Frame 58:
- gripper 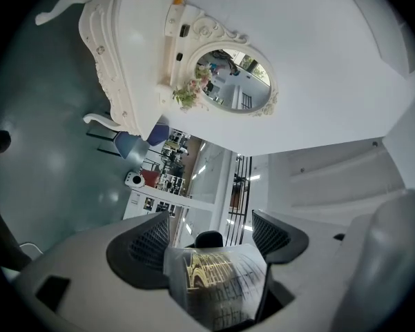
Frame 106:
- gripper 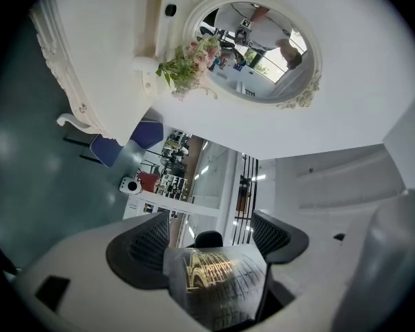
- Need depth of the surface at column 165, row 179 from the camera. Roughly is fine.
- Its depth is about 5.5 meters.
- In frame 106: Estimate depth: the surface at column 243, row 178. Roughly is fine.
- 3.4 meters or so.
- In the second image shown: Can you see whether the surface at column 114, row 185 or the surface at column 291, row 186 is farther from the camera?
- The farther one is the surface at column 291, row 186.
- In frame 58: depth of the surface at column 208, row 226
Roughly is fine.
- The depth is 2.8 meters.
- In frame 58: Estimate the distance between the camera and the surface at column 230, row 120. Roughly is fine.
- Estimated at 0.9 meters.
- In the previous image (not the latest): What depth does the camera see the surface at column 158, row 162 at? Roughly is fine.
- It's roughly 3.7 meters from the lens.
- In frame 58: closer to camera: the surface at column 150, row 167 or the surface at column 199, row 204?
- It's the surface at column 199, row 204.
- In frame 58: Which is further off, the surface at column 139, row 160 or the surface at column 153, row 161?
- The surface at column 153, row 161, it's more distant.
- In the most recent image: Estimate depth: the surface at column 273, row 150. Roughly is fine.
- Roughly 1.0 meters.
